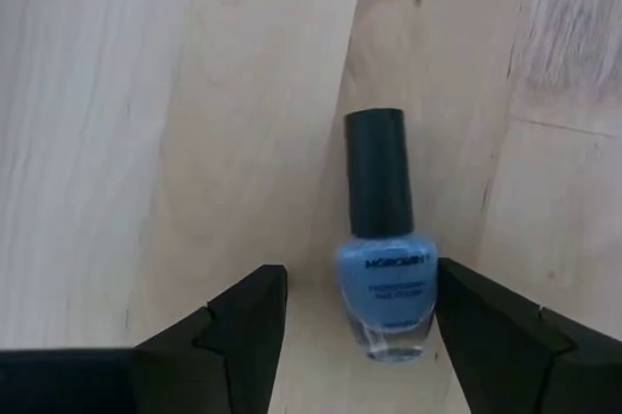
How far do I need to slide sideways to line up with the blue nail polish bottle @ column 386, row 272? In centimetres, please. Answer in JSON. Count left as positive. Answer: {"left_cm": -0.4}
